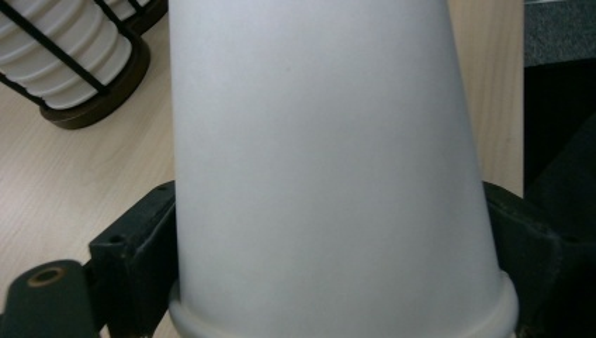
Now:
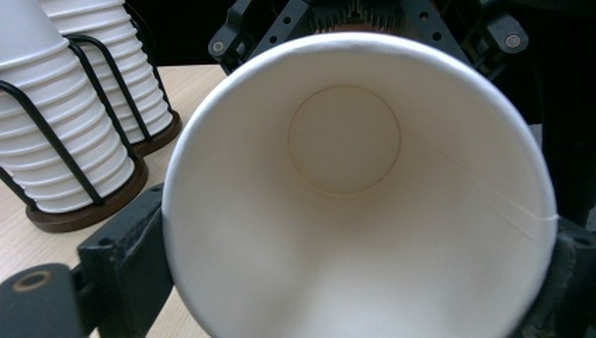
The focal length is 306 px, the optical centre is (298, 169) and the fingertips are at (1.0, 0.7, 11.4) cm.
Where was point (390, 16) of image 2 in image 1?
out of view
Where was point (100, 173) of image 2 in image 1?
[92, 57]
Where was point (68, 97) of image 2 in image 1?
out of view
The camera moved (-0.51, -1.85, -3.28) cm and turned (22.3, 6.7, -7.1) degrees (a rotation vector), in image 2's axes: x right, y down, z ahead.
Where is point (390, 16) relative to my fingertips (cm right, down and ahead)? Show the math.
In image 1: out of view, so can't triangulate
Estimated depth ~ 11.3 cm
Right of the camera = (x - centre x) * depth / focal length = (390 - 298) * 11.3 / 306 = 3.4 cm
Down from the camera = (y - centre y) * depth / focal length = (16 - 169) * 11.3 / 306 = -5.7 cm
From the fingertips = (right, down, depth) - fingertips = (3.4, -5.7, 11.3) - (1.0, 0.7, 11.4) = (2.4, -6.4, -0.1) cm
Is that point where the fingertips would close? no
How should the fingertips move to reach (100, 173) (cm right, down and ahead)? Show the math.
In image 1: (92, 57)
Lens distortion: small
With the camera's turn undone = (92, 57) rotated by (-22.3, -6.7, 7.1) degrees = (64, 150)
Disparity in x = 64 - 100 = -36 px
Pixels from centre = 64 - 298 = -234 px
Depth = (focal length * move right - pixels from centre * move ahead) / disparity = (306 * (-0.51) - (-234) * (-3.28)) / (-36) = (-156.06 - 767.52) / (-36) = -923.58 / (-36) = 25.7 cm
Right of the camera ~ -16.8 cm
Down from the camera ~ 0.4 cm
From the fingertips = (right, down, depth) - fingertips = (-16.8, 0.4, 25.7) - (1.0, 0.7, 11.4) = (-17.8, -0.3, 14.3) cm
Is that point where the fingertips would close? no
